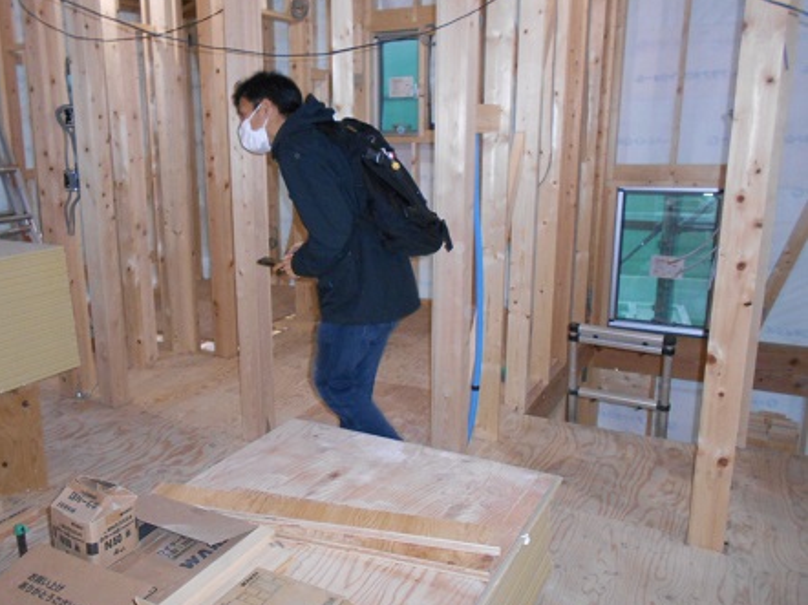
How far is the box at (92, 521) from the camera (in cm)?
156.9
